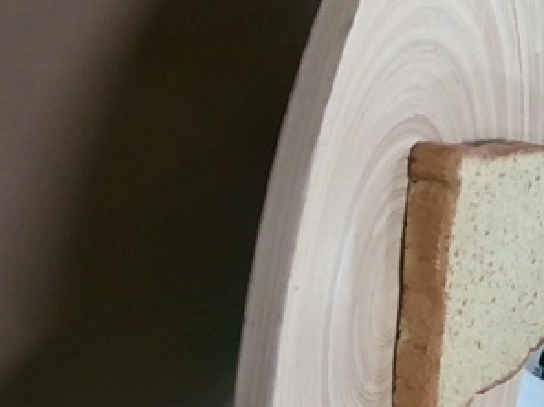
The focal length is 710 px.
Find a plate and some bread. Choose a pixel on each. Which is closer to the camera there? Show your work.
Plate: pixel (387, 153), depth ≈ 23.5 cm
Bread: pixel (486, 281), depth ≈ 28.4 cm
Depths: 23.5 < 28.4
Answer: plate
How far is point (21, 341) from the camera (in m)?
0.156
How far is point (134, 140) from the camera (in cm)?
17.2
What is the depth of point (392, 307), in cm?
26.1
